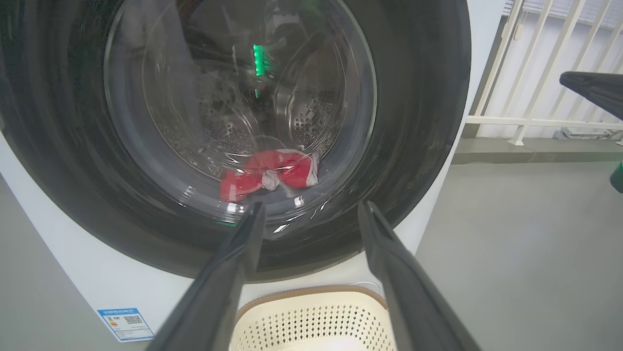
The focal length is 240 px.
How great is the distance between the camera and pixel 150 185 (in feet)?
0.963

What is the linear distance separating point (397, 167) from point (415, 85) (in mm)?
101

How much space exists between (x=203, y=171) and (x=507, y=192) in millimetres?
1210

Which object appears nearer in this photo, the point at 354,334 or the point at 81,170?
the point at 81,170

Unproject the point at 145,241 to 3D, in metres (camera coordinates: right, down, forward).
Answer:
(-0.206, 0.089, 0.289)

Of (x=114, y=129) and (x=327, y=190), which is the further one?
(x=327, y=190)

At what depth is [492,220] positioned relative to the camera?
0.846 m

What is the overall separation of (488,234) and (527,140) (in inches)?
41.92

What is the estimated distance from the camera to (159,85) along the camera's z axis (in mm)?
287

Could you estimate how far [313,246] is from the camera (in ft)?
1.116

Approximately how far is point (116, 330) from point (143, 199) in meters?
0.324

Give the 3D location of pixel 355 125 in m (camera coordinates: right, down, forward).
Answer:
(0.061, -0.062, 0.325)

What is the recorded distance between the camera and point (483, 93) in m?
1.316

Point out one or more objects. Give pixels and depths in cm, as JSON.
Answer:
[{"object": "red clothes", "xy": [265, 173], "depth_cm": 39.9}]

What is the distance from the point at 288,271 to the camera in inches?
13.49

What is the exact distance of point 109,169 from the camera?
0.851 feet

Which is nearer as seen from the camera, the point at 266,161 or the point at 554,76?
the point at 266,161

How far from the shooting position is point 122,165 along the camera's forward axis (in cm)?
26.9
